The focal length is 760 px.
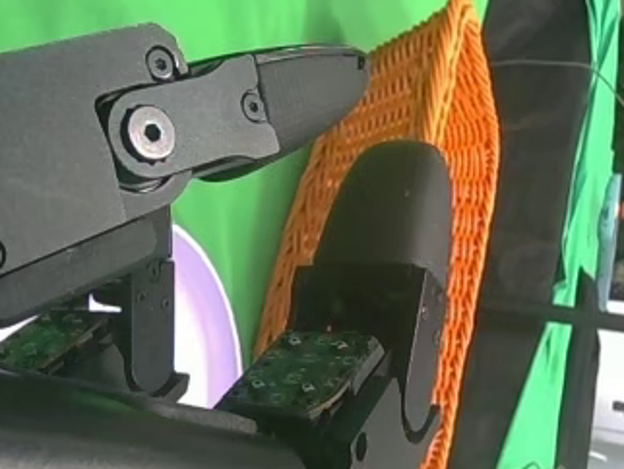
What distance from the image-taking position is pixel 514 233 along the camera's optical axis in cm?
109.1

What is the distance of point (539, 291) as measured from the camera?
103.2cm

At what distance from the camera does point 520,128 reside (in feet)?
3.89

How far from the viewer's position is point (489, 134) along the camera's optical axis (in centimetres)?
58.1

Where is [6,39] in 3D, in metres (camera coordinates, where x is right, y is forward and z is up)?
(-0.100, 0.251, 0.064)

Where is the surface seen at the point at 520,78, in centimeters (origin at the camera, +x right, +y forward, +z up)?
(33.7, 123.6, 25.1)

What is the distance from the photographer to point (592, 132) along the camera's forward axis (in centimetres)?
122.0

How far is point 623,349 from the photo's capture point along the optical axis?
2.16 meters

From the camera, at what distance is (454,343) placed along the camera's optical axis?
0.54 metres

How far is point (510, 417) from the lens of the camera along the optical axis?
0.95m

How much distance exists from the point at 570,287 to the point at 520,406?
0.812 feet

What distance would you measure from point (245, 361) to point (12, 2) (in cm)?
22.9

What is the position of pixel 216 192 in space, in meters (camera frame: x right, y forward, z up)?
(-0.047, 0.371, 0.020)

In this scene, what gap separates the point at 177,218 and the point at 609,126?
4.391 feet

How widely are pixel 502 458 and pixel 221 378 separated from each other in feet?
2.19

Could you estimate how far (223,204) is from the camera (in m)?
0.38
